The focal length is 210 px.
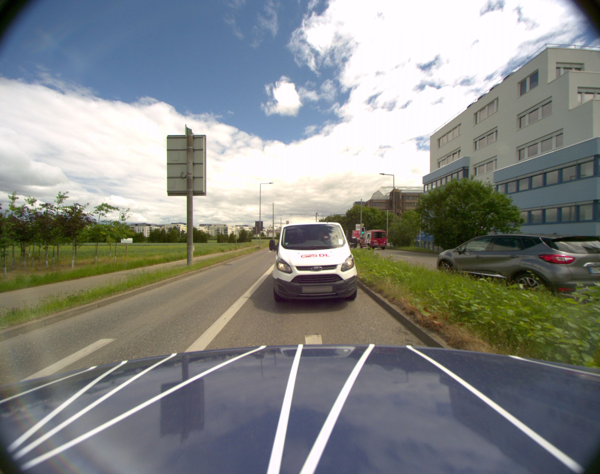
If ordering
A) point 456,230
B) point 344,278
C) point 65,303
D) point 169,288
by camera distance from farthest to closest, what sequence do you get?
point 456,230 → point 169,288 → point 65,303 → point 344,278

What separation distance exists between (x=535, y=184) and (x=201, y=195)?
37.3 meters

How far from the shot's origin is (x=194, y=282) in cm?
839

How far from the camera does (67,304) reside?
219 inches

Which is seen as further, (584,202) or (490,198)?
(584,202)

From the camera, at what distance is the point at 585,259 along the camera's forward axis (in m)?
3.93

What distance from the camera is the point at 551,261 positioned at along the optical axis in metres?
4.37

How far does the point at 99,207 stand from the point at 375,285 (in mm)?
23291

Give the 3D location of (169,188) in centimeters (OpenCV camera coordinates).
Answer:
(-746, -288, 1193)

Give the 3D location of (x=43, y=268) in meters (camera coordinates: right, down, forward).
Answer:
(-21.87, 2.44, 17.89)

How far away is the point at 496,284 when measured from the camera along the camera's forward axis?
455cm

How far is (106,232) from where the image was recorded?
19693 mm

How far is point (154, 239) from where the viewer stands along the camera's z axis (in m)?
69.3

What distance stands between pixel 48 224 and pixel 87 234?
214 cm

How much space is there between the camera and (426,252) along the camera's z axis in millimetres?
19394

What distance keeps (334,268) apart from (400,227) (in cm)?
2426

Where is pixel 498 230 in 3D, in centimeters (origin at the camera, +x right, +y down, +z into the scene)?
(1351, -61, 1444)

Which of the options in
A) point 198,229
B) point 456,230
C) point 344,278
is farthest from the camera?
point 198,229

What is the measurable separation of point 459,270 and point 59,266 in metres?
28.5

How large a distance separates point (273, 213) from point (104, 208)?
40029 millimetres

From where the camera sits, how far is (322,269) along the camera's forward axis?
14.1 feet

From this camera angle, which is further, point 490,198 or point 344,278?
point 490,198

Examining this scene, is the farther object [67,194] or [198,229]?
[198,229]
